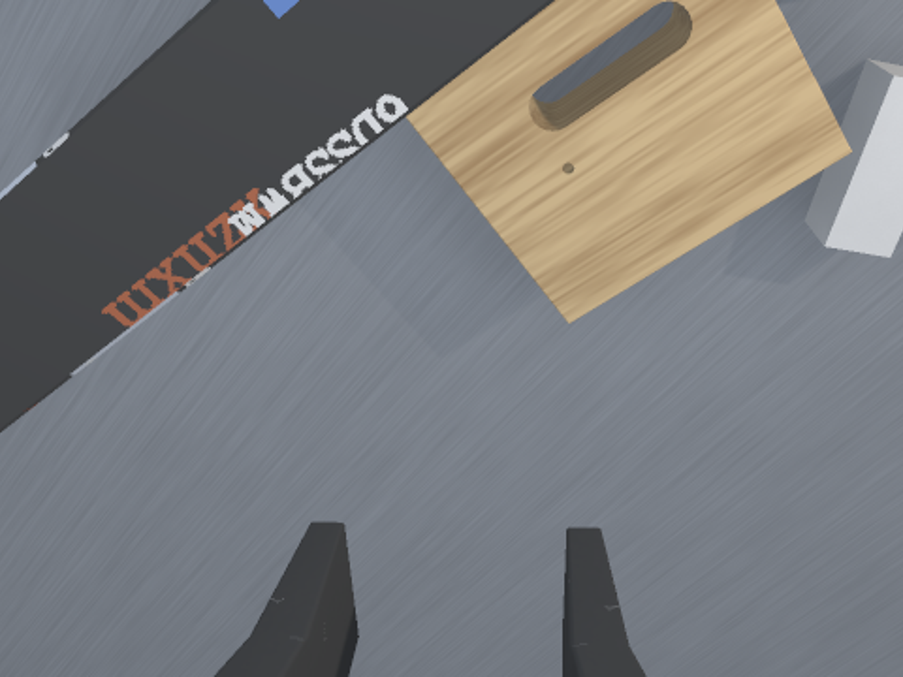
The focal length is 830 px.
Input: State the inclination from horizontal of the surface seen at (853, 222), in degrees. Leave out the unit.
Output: 0
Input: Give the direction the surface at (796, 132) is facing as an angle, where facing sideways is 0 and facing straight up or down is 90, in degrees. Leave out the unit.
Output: 90
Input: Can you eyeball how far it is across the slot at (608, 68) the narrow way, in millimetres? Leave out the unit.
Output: 16
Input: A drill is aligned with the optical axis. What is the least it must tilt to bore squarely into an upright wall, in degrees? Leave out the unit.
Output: 58
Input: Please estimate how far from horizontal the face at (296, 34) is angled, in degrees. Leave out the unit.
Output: 0
